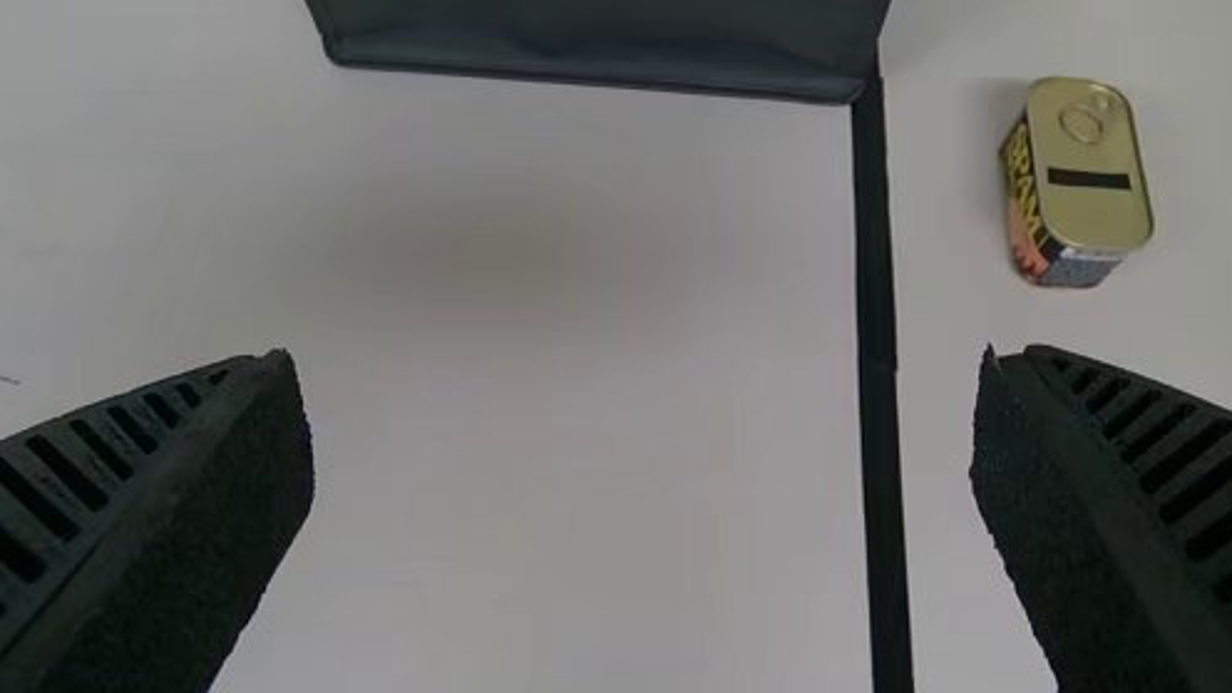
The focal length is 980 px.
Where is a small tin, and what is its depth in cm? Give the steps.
Pixel: (1071, 152)
Opposite edges: (1066, 79), (1086, 286)
Size in pixels = sqrt((1086 - 1066)^2 + (286 - 79)^2) = 208 px
Physical size ≈ 10.7 cm
Depth = focal length * physical size / size in pixels = 980 * 10.7 / 208 = 50.4 cm
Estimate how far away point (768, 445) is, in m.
0.453
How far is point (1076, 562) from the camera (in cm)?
8.8
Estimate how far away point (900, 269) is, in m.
0.498
